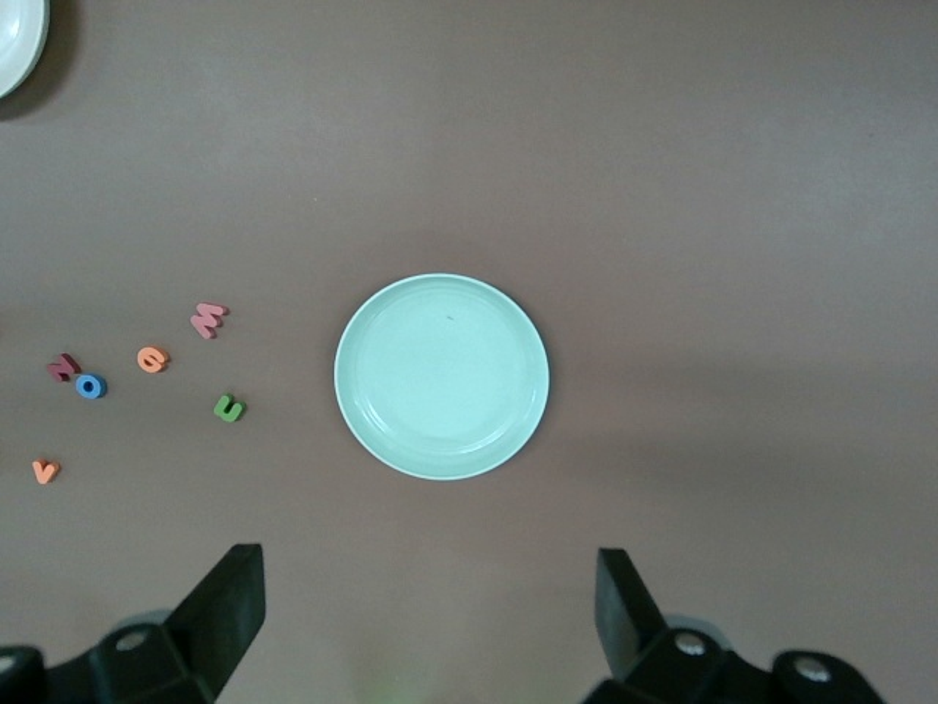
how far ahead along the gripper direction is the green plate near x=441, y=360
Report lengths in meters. approximately 0.382 meters
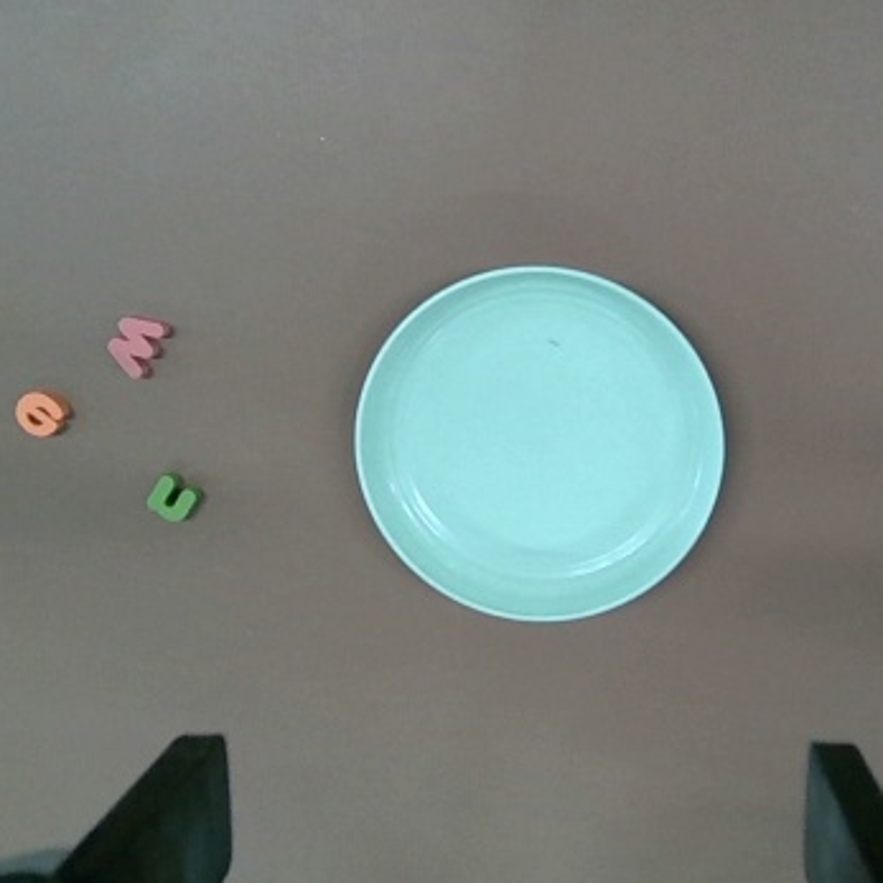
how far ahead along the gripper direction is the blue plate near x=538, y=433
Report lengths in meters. approximately 0.388 meters
